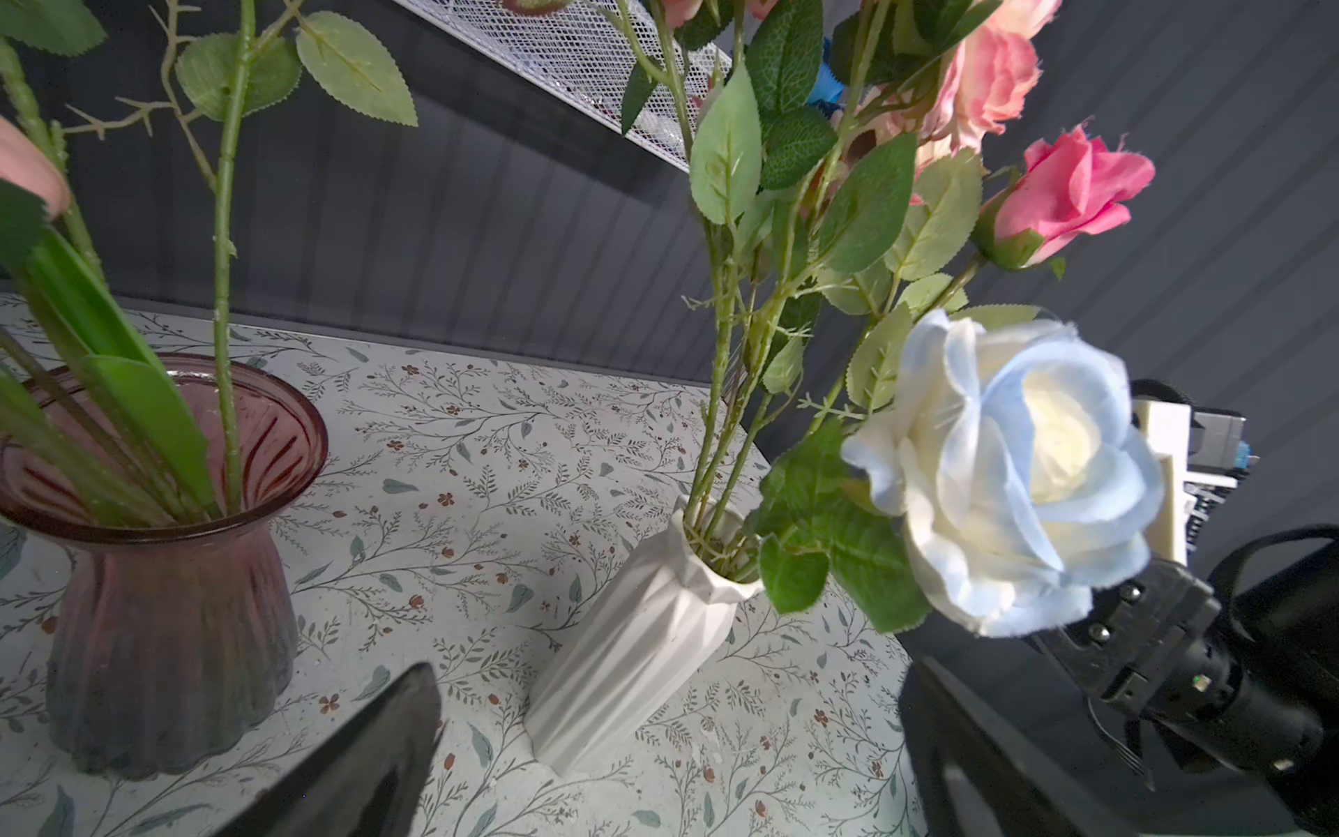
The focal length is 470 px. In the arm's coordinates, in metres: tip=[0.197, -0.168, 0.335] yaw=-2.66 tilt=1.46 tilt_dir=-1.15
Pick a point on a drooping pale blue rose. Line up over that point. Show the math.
Drooping pale blue rose: at (1006, 451)
Where the gripper would land: below the image
Error right in the image ≈ 0.060 m
Error up in the image ≈ 0.039 m
Image right, in the arm's axes = (cos(yaw), sin(yaw)) = (cos(-2.66), sin(-2.66)) = (-0.886, -0.463)
Image up, in the arm's axes = (-sin(yaw), cos(yaw)) = (0.463, -0.886)
Move = error right · image right + error up · image up = 0.060 · (-0.886, -0.463) + 0.039 · (0.463, -0.886) = (-0.035, -0.062) m
Target = tip + move = (0.197, -0.168) + (-0.035, -0.062) = (0.162, -0.230) m
Length of the move = √((-0.035)² + (-0.062)²) = 0.071 m
Lined up before the move (within 0.02 m)? 0.071 ≥ 0.02, so no
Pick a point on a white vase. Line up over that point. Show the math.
White vase: at (657, 623)
Where the gripper would land: below the image
Error right in the image ≈ 0.069 m
Error up in the image ≈ 0.120 m
Image right, in the arm's axes = (cos(yaw), sin(yaw)) = (cos(-2.66), sin(-2.66)) = (-0.886, -0.463)
Image up, in the arm's axes = (-sin(yaw), cos(yaw)) = (0.463, -0.886)
Move = error right · image right + error up · image up = 0.069 · (-0.886, -0.463) + 0.120 · (0.463, -0.886) = (-0.006, -0.138) m
Target = tip + move = (0.197, -0.168) + (-0.006, -0.138) = (0.191, -0.306) m
Length of the move = √((-0.006)² + (-0.138)²) = 0.138 m
Lined up before the move (within 0.02 m)? 0.138 ≥ 0.02, so no
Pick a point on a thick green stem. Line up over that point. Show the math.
Thick green stem: at (230, 448)
Where the gripper would land: below the image
Error right in the image ≈ -0.162 m
Error up in the image ≈ 0.131 m
Image right, in the arm's axes = (cos(yaw), sin(yaw)) = (cos(-2.66), sin(-2.66)) = (-0.886, -0.463)
Image up, in the arm's axes = (-sin(yaw), cos(yaw)) = (0.463, -0.886)
Move = error right · image right + error up · image up = -0.162 · (-0.886, -0.463) + 0.131 · (0.463, -0.886) = (0.204, -0.041) m
Target = tip + move = (0.197, -0.168) + (0.204, -0.041) = (0.401, -0.209) m
Length of the move = √(0.204² + (-0.041)²) = 0.208 m
Lined up before the move (within 0.02 m)? 0.208 ≥ 0.02, so no
